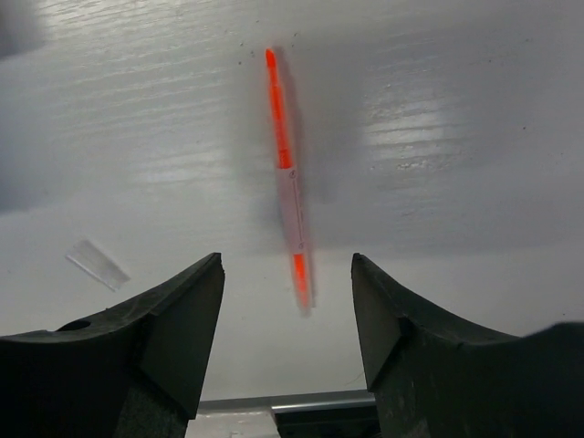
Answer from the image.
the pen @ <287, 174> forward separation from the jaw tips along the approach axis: 4cm
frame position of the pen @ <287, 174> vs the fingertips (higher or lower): higher
